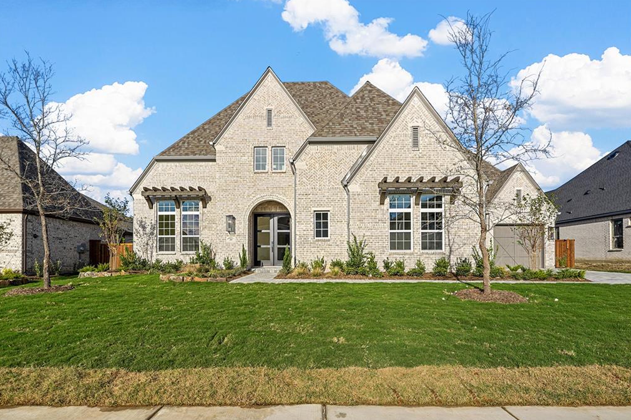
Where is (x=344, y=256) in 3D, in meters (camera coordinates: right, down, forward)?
(1.35, 2.19, 17.95)

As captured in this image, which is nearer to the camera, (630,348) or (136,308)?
(630,348)

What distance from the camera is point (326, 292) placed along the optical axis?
12.3 metres

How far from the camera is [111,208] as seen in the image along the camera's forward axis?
20.3 metres

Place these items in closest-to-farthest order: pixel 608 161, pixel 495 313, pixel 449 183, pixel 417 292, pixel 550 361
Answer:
pixel 550 361 → pixel 495 313 → pixel 417 292 → pixel 449 183 → pixel 608 161

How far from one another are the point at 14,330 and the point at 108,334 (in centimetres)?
221

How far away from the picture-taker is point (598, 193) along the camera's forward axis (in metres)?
28.0

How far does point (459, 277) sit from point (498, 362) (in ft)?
35.2

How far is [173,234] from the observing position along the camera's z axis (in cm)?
2044

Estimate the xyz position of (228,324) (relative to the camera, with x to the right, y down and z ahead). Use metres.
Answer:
(-1.87, 2.45, 8.22)

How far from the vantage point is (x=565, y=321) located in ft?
28.5

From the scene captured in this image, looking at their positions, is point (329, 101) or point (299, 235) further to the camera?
point (329, 101)

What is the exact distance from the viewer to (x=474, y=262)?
681 inches

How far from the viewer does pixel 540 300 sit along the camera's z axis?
11.1 meters

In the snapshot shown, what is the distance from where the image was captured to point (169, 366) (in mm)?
5922

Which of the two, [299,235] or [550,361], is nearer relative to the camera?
[550,361]

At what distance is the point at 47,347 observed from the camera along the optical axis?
22.4 ft

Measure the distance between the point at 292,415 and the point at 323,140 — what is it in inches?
606

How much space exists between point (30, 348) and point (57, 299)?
534 centimetres

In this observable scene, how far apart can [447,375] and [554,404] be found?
4.32 feet

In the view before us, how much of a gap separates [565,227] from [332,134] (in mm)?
23174

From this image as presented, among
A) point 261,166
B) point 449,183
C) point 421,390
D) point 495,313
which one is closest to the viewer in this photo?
point 421,390

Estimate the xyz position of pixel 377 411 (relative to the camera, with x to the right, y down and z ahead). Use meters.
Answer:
(0.74, 2.40, 4.57)
